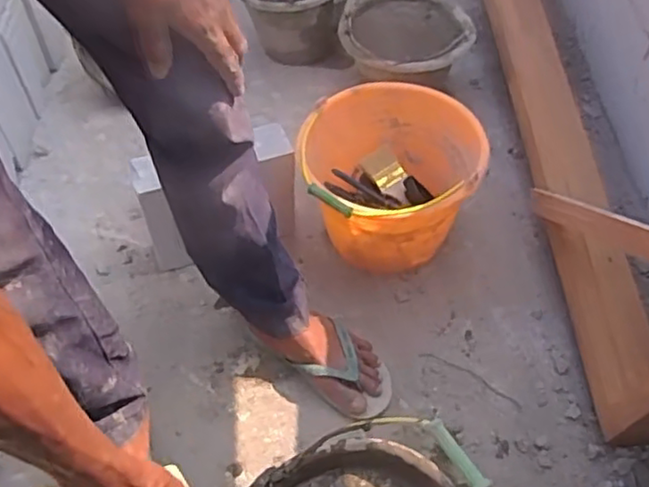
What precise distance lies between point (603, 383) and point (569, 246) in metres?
0.239

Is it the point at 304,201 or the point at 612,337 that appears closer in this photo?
the point at 612,337

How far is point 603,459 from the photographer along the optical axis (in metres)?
0.915

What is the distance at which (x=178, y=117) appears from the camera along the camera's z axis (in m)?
0.693

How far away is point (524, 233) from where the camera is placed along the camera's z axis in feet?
3.889

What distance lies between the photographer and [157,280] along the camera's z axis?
3.830 ft

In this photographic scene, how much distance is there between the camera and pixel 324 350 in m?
0.983

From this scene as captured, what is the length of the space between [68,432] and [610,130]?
3.935 feet

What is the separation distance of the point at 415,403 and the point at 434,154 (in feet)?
1.420

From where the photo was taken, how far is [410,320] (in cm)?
106.8

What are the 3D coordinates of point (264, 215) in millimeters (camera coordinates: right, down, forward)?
(-73, -34, 852)

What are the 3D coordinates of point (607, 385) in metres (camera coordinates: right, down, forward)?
(0.399, 0.201, 0.900)

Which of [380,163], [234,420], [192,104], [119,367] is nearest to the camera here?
[192,104]

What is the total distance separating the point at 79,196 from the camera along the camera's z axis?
124.6cm

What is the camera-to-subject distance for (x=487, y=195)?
48.62 inches

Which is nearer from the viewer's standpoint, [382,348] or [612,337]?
[612,337]

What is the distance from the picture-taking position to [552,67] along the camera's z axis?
4.165 ft

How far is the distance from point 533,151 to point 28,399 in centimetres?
97.8

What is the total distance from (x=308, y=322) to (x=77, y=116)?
0.691 m

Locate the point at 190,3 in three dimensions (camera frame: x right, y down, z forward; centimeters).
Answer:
(-11.2, -20.3, 59.3)

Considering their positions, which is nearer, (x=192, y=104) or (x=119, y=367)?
(x=192, y=104)

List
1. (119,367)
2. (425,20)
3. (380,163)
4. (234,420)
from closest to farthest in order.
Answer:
(119,367) < (234,420) < (380,163) < (425,20)

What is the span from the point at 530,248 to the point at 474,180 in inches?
10.02
